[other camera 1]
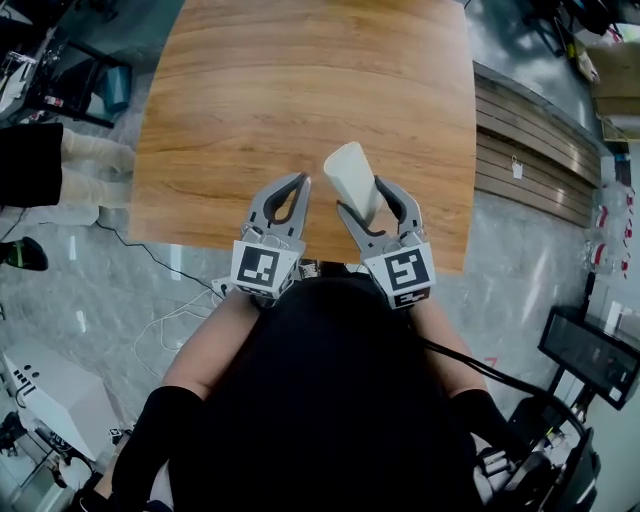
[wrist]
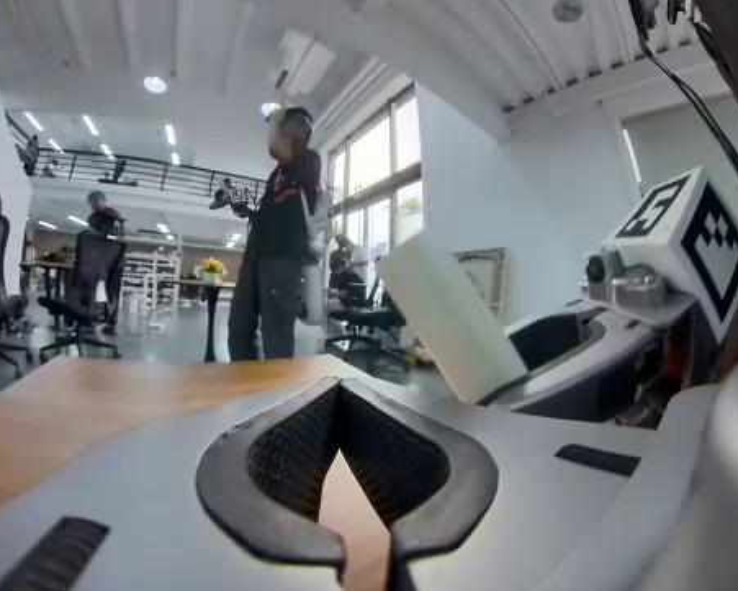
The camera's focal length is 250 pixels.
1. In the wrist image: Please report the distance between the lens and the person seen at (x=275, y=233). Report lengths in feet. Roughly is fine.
4 feet
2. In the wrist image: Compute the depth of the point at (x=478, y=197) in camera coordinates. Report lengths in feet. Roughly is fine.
9 feet
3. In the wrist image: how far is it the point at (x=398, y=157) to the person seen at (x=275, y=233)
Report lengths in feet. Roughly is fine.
12 feet
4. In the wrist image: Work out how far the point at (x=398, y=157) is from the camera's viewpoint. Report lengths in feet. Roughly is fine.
13 feet
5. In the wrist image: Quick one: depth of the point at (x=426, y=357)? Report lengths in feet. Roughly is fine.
8 feet
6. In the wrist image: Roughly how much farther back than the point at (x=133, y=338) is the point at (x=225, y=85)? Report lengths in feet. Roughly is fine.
6 feet
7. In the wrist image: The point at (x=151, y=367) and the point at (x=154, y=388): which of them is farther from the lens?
The point at (x=151, y=367)
